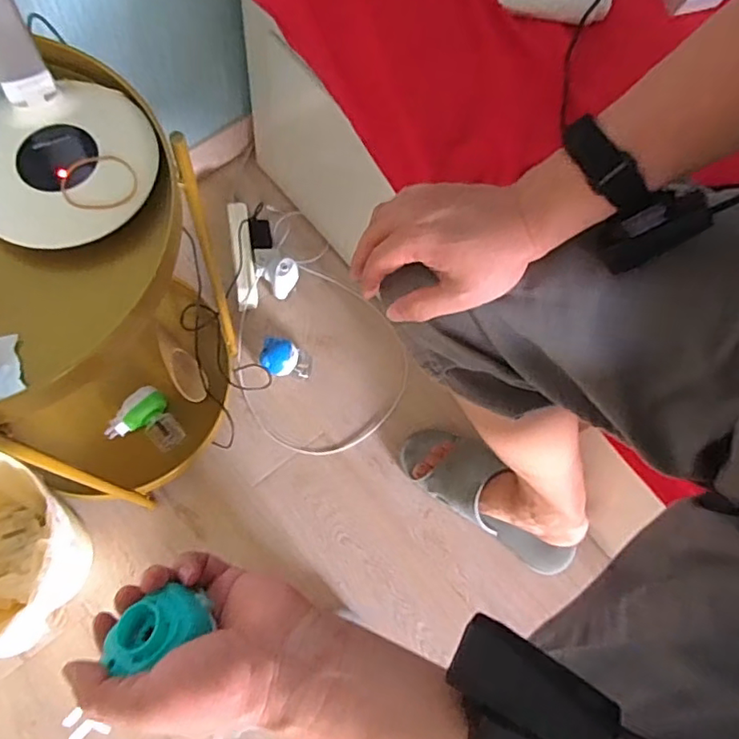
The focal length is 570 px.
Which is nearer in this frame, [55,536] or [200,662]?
[200,662]

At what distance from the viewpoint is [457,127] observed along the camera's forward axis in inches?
23.89

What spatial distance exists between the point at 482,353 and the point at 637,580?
23.9 centimetres

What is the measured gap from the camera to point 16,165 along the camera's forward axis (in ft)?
1.503

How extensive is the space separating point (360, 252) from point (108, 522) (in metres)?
0.604

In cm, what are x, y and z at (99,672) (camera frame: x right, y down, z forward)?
(-14.2, 16.0, 27.6)

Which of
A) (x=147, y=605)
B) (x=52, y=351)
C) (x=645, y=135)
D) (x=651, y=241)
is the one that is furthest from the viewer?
(x=52, y=351)

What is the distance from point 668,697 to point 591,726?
155 millimetres

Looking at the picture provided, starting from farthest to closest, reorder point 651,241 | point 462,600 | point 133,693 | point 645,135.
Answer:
point 462,600, point 651,241, point 645,135, point 133,693

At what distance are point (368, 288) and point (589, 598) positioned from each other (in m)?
0.348

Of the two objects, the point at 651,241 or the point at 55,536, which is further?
the point at 55,536

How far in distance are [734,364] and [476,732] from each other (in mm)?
364

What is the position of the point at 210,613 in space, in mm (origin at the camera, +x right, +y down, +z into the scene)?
(-93, 142, 313)

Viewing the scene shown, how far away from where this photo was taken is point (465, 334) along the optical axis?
49.7cm

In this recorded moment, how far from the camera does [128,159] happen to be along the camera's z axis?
1.548ft

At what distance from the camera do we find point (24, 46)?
1.378ft

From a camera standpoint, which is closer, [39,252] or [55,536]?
[39,252]

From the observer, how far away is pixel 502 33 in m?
0.626

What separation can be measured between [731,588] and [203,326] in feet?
2.334

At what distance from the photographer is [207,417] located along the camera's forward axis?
81.0 cm

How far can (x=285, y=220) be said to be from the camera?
40.23 inches

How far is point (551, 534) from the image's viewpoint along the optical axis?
2.745 feet

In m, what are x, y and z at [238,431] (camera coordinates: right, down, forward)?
(-0.216, 0.102, 0.894)
